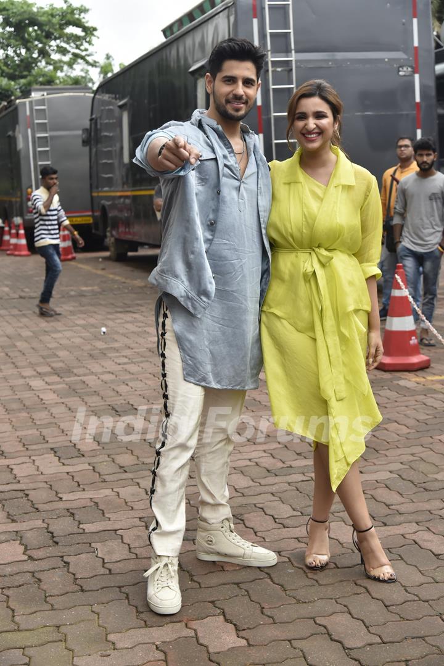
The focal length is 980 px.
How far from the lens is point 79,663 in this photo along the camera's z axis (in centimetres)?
327

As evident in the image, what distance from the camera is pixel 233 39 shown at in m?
3.66

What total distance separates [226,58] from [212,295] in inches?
34.6

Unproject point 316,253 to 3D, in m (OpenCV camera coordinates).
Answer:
(0.36, -0.30, 3.79)

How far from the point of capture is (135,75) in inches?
619

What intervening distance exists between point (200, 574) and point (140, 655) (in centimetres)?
73

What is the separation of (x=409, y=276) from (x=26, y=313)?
18.0 feet

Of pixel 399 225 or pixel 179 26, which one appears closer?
pixel 399 225

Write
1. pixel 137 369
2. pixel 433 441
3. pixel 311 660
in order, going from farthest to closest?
pixel 137 369, pixel 433 441, pixel 311 660

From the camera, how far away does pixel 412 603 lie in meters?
3.64

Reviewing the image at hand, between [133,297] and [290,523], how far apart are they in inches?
376

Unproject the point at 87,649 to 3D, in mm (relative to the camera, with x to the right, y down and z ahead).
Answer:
(-462, 1084, 3365)

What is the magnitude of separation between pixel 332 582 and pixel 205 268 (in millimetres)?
1342

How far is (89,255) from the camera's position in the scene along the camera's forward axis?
22.9 m

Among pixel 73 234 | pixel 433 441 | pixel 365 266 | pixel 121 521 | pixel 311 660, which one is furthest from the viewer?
pixel 73 234

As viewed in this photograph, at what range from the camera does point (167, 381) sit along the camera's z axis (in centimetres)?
373

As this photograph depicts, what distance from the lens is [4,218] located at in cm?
2794

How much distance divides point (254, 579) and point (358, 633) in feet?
2.07

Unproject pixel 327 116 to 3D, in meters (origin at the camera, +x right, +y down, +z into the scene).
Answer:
(0.40, -0.83, 3.76)

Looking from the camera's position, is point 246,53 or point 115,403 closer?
point 246,53

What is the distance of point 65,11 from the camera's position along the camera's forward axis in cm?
4675

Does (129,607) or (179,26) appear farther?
(179,26)

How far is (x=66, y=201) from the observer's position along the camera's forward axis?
22.8m
